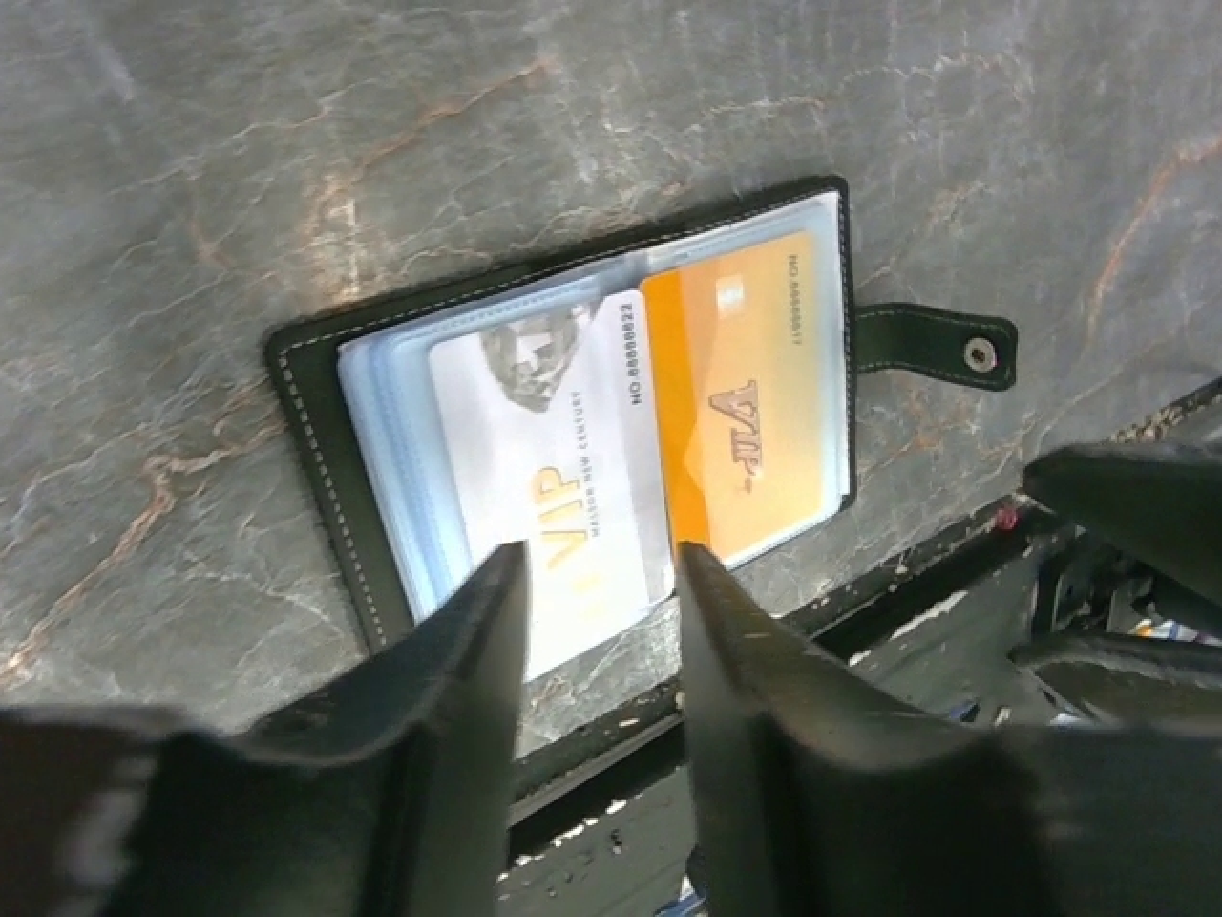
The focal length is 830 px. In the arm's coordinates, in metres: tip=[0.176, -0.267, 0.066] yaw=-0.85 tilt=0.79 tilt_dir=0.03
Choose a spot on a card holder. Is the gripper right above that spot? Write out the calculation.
Card holder: at (382, 371)
Where the gripper would land: (487, 488)
Gap right in the image: about -0.022 m
Gap up in the image: about 0.030 m
Image right, in the arm's axes = (cos(yaw), sin(yaw)) = (cos(-0.85), sin(-0.85)) = (0.660, -0.751)
Image up, in the arm's axes = (-sin(yaw), cos(yaw)) = (0.751, 0.660)
Move = gap right * image right + gap up * image up = -0.022 * (0.660, -0.751) + 0.030 * (0.751, 0.660) = (0.008, 0.036) m
Target = tip + move = (0.176, -0.267) + (0.008, 0.036) = (0.184, -0.231) m
Distance to move = sqrt(0.008^2 + 0.036^2) = 0.037 m
Lined up (within 0.02 m)? 0.037 >= 0.02, so no
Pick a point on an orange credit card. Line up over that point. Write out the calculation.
Orange credit card: at (732, 306)
Where the gripper would land: (487, 488)
Gap right in the image: about 0.068 m
Gap up in the image: about 0.037 m
Image right, in the arm's axes = (cos(yaw), sin(yaw)) = (cos(-0.85), sin(-0.85)) = (0.660, -0.751)
Image up, in the arm's axes = (-sin(yaw), cos(yaw)) = (0.751, 0.660)
Move = gap right * image right + gap up * image up = 0.068 * (0.660, -0.751) + 0.037 * (0.751, 0.660) = (0.073, -0.027) m
Target = tip + move = (0.176, -0.267) + (0.073, -0.027) = (0.249, -0.294) m
Distance to move = sqrt(0.073^2 + (-0.027)^2) = 0.078 m
Lined up before the move (within 0.02 m)? 0.078 >= 0.02, so no
